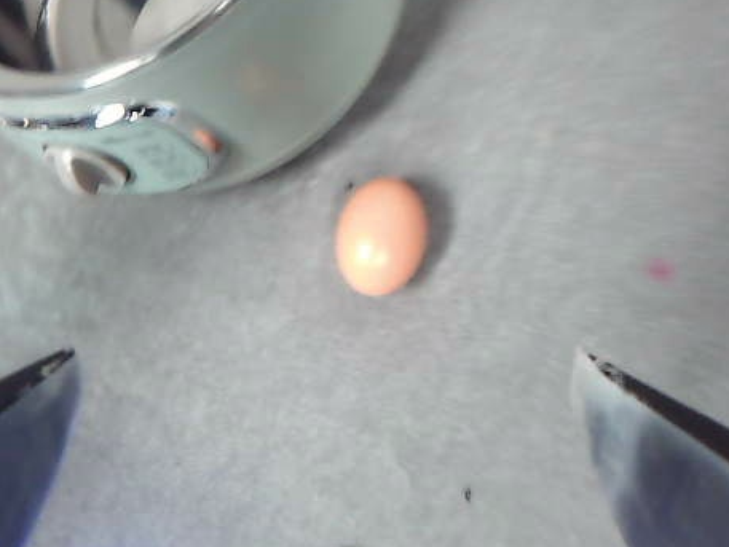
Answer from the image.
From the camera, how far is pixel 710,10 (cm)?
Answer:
About 35.5cm.
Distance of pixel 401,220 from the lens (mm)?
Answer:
340mm.
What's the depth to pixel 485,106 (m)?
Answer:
Pixel 485,106 sits about 0.378m away.
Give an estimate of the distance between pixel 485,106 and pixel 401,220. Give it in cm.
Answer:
It's about 8.8cm.
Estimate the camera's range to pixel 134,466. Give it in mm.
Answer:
I'd say 382mm.
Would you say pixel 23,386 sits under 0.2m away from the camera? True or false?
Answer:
True.
